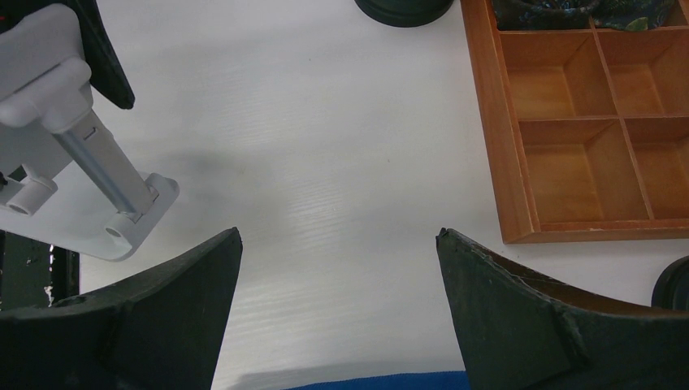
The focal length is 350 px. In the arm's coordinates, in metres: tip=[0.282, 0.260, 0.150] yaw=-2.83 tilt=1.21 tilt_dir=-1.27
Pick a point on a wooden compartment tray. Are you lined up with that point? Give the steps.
Wooden compartment tray: at (582, 89)
Where the gripper would land if it went straight down: (336, 273)
Offset right in the picture ≈ 0.221 m
Offset up in the picture ≈ 0.159 m
Picture right, in the arm's axes = (cos(yaw), sin(yaw)) = (cos(-2.83), sin(-2.83)) = (-0.952, -0.307)
Picture up, in the arm's axes = (-sin(yaw), cos(yaw)) = (0.307, -0.952)
Move = offset right · picture right + offset up · picture up = 0.221 · (-0.952, -0.307) + 0.159 · (0.307, -0.952) = (-0.162, -0.219) m
Goal = tip + move = (0.282, 0.260) + (-0.162, -0.219) = (0.120, 0.041) m
Distance to move = √((-0.162)² + (-0.219)²) = 0.272 m
Lined up (within 0.02 m)? 0.272 ≥ 0.02, so no
